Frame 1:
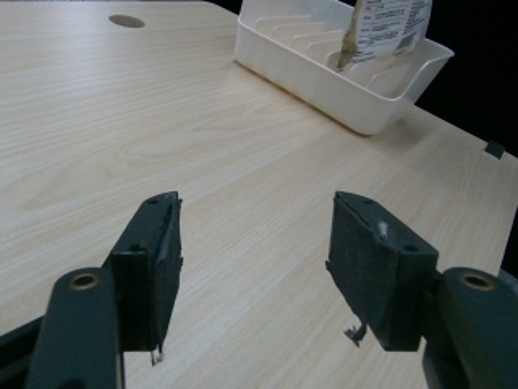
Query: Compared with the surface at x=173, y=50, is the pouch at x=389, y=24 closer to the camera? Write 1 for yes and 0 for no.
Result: 1
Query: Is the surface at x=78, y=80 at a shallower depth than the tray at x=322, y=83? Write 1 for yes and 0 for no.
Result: 1
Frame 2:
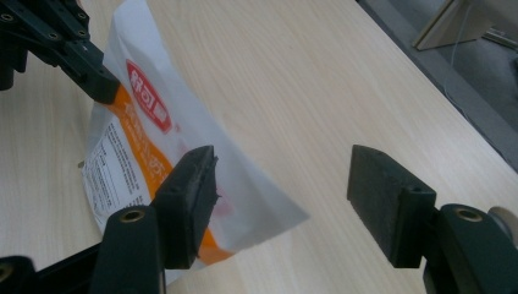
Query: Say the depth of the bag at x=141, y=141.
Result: about 17.2 cm
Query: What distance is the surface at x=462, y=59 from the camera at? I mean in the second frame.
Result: about 172.6 cm
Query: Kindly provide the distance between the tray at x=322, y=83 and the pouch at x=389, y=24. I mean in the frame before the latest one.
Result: about 9.1 cm
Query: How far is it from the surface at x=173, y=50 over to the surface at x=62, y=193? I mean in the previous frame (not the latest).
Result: about 29.8 cm
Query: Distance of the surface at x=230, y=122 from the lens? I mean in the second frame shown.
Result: about 34.6 cm
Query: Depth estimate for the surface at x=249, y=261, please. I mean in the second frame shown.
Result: about 26.4 cm
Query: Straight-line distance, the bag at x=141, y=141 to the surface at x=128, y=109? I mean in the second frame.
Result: about 2.3 cm
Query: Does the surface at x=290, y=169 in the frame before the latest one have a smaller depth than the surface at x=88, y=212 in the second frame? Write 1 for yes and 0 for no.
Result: 0
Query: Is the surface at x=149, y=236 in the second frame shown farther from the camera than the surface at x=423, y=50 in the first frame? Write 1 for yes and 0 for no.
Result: 0
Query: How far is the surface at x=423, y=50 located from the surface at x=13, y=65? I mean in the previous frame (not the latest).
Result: about 45.8 cm
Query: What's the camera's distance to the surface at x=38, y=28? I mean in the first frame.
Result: about 39.0 cm
